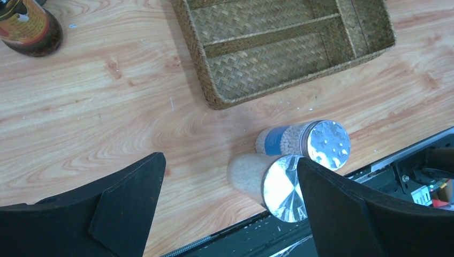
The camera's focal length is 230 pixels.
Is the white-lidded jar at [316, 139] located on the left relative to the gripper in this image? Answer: no
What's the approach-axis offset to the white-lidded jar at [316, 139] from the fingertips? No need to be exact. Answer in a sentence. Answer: The fingertips would come level with the white-lidded jar at [316, 139] after a forward move of 7 cm.
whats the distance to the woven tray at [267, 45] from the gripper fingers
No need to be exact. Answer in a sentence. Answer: The gap between the jaw tips and the woven tray at [267, 45] is about 31 cm.
